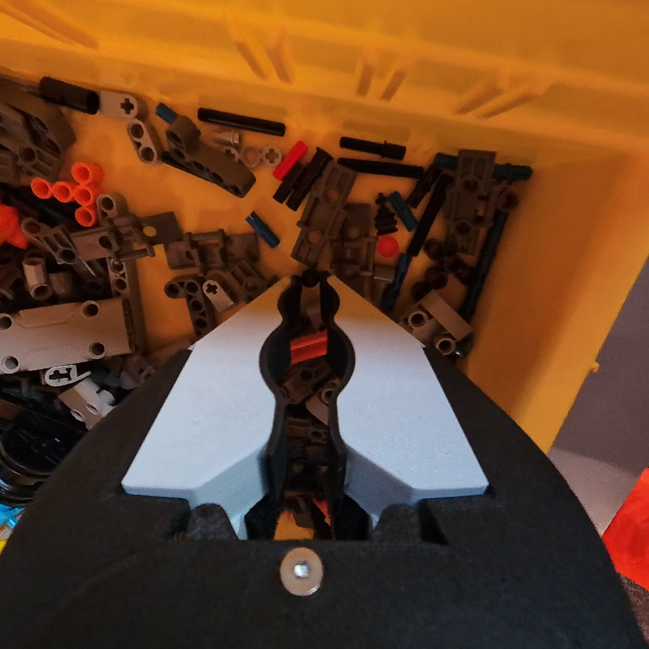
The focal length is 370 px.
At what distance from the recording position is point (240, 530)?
3.15 inches

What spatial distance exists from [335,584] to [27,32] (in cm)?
12.5

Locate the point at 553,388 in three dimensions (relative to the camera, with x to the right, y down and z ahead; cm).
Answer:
(6.9, 1.9, 11.6)

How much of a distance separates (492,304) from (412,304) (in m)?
0.030

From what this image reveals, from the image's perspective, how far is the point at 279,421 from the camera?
0.250ft

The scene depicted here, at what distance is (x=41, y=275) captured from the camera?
0.461ft

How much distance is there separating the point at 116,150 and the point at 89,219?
0.095 feet

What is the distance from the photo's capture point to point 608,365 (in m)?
0.168

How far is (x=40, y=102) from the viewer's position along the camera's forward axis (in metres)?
0.120

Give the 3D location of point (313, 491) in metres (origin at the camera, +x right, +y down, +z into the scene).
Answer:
(-0.006, 0.079, 0.180)

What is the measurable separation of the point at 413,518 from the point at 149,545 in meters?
0.041

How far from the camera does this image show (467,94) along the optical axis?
7.4 centimetres

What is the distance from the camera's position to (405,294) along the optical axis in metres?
0.156

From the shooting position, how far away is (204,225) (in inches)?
5.79

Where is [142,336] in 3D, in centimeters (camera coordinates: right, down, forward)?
(-8.1, 0.5, 16.3)

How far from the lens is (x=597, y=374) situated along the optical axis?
17.0 centimetres
